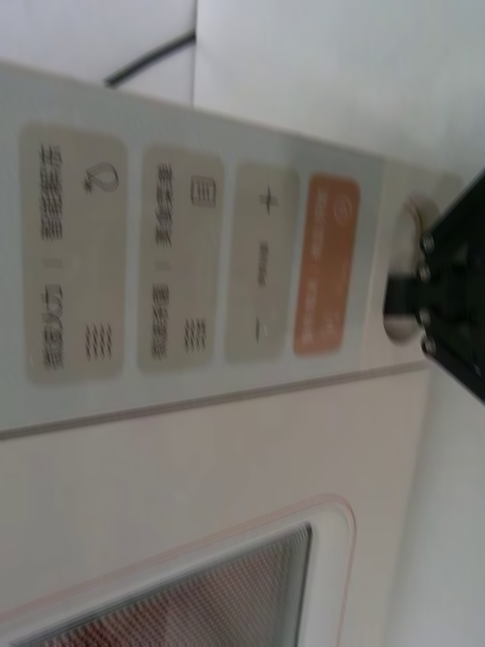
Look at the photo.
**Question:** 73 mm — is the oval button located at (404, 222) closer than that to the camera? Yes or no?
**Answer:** No

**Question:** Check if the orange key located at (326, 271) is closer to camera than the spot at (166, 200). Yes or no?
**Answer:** No

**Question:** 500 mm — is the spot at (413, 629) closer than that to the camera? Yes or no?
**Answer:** Yes

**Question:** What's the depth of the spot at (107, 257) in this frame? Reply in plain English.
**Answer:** Looks like 99 mm.

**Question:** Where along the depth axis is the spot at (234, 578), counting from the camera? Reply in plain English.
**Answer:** Around 157 mm.

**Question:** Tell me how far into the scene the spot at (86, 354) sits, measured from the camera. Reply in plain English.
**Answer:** Around 102 mm.

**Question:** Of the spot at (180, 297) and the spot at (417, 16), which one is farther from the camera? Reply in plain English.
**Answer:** The spot at (417, 16), I'd say.

